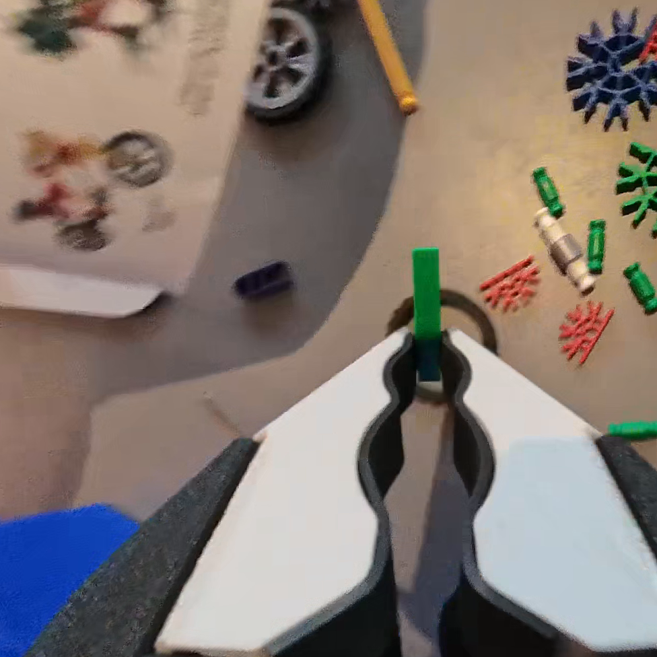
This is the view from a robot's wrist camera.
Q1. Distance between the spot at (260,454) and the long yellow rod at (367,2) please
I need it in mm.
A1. 196

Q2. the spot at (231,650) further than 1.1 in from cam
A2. yes

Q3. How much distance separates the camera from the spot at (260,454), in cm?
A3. 9.4

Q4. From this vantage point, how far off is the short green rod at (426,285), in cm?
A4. 12.7

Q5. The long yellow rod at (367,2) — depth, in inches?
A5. 8.9

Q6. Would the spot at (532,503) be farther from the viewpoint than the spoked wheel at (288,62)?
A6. no

